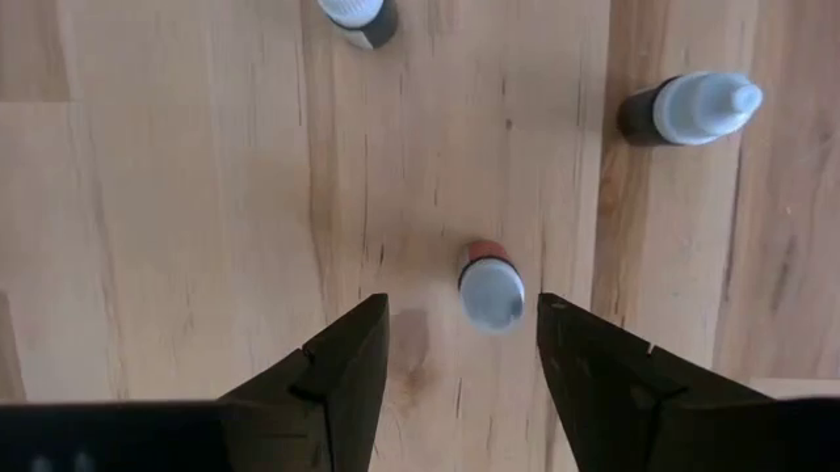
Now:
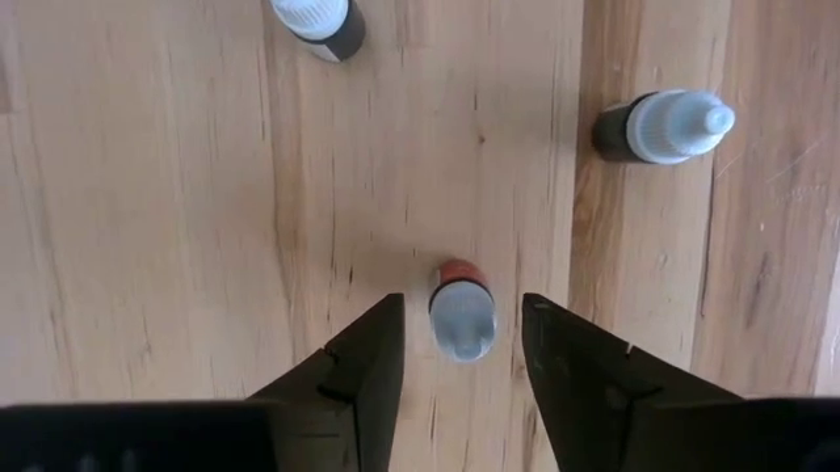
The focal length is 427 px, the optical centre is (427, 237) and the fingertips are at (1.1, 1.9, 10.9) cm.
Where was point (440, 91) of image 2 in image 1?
[469, 76]
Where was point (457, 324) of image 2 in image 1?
[485, 298]
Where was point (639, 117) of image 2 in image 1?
[666, 98]
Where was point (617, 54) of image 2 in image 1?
[644, 39]
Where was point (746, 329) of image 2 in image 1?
[771, 312]
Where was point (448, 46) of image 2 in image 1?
[477, 32]
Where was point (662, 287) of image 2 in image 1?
[686, 269]
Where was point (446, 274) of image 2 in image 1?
[474, 253]
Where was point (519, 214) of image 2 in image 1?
[545, 196]
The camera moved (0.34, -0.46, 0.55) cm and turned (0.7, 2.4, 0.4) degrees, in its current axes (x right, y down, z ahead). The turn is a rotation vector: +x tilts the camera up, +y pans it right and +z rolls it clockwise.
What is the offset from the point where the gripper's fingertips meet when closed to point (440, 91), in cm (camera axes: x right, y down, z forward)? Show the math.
Same point in image 1: (469, 76)
Lens distortion: small
With the camera's turn undone = (469, 76) rotated by (-0.7, -2.4, -0.4) degrees = (450, 82)
Disparity in x = 450 - 440 = 10 px
Pixels from centre = 450 - 427 = 23 px
Depth = (focal length * move right - pixels from centre * move ahead) / disparity = (427 * 0.34 - 23 * 0.55) / 10 = (145.18 - 12.65) / 10 = 132.53 / 10 = 13.3 cm
Right of the camera = (x - centre x) * depth / focal length = (440 - 427) * 13.3 / 427 = 0.4 cm
Down from the camera = (y - centre y) * depth / focal length = (91 - 237) * 13.3 / 427 = -4.5 cm
From the fingertips = (right, down, depth) - fingertips = (0.4, -4.5, 13.3) - (1.1, 1.9, 10.9) = (-0.7, -6.4, 2.4) cm
Between the fingers? no
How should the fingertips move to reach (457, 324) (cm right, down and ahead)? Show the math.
Same point in image 1: (485, 298)
Lens distortion: small
With the camera's turn undone = (485, 298) rotated by (-0.7, -2.4, -0.4) degrees = (467, 303)
Disparity in y = 303 - 324 = -21 px
Pixels from centre = 303 - 237 = 66 px
Depth = (focal length * move down - pixels from centre * move ahead) / disparity = (427 * (-0.46) - 66 * 0.55) / (-21) = (-196.42 - 36.3) / (-21) = -232.72 / (-21) = 11.1 cm
Right of the camera = (x - centre x) * depth / focal length = (457 - 427) * 11.1 / 427 = 0.8 cm
Down from the camera = (y - centre y) * depth / focal length = (324 - 237) * 11.1 / 427 = 2.3 cm
From the fingertips = (right, down, depth) - fingertips = (0.8, 2.3, 11.1) - (1.1, 1.9, 10.9) = (-0.3, 0.4, 0.2) cm
Between the fingers? yes
